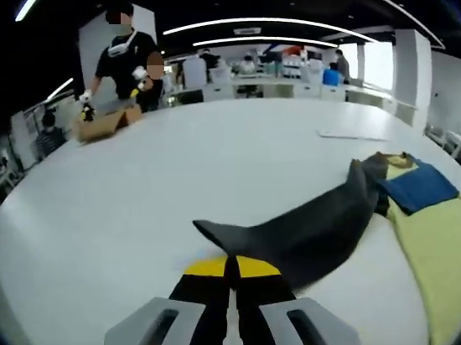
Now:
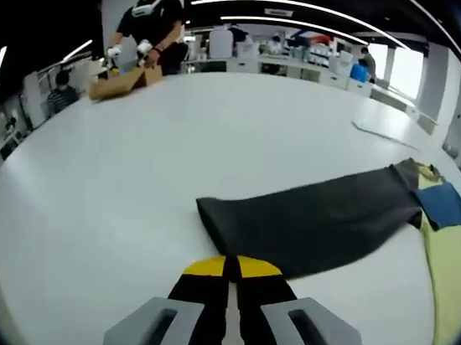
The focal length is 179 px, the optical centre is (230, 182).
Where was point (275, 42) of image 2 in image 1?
[247, 61]
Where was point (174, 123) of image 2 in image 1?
[155, 161]
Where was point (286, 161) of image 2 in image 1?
[249, 182]
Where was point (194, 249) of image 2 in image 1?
[176, 261]
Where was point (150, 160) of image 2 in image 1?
[138, 196]
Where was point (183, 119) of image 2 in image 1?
[163, 157]
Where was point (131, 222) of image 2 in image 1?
[127, 247]
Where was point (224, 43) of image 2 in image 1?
[198, 72]
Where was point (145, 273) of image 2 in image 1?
[140, 283]
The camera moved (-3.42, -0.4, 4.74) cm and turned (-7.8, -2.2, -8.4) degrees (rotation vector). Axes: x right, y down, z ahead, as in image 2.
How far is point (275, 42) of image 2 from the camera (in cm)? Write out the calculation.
Match in image 1: (247, 61)
Lens distortion: too large to triangulate
Depth by eye: about 422.9 cm
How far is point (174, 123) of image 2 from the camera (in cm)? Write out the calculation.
Match in image 1: (155, 161)
Lens distortion: too large to triangulate
Depth by eye: about 34.8 cm
